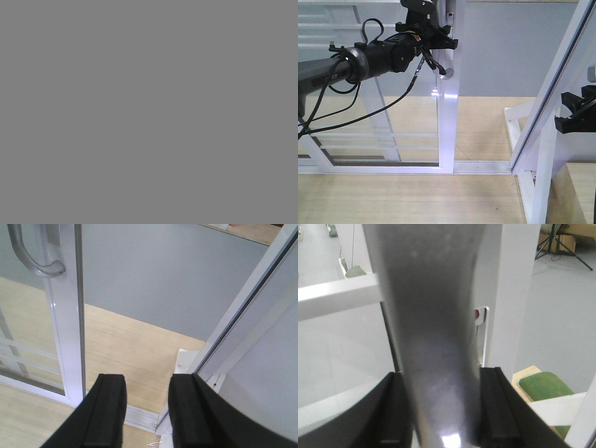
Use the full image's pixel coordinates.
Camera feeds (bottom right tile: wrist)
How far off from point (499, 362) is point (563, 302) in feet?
6.262

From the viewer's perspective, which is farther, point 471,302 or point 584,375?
point 584,375

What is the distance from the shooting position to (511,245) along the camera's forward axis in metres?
0.207

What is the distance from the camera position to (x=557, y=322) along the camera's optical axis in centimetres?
170.4

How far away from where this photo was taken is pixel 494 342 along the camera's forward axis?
0.879 feet

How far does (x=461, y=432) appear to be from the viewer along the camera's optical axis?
0.090 m

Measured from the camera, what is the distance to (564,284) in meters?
2.194

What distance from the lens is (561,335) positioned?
1.582m

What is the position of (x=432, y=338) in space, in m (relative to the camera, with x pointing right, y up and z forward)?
(-0.003, -0.004, 0.071)

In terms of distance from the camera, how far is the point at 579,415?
0.511 meters

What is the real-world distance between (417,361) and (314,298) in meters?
0.176

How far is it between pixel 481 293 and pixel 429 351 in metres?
0.178

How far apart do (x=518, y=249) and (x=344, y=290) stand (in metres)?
0.163

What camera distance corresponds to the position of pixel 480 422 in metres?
0.089

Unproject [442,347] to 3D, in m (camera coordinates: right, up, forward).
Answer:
(0.000, -0.007, 0.073)

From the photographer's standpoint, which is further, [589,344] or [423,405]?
[589,344]
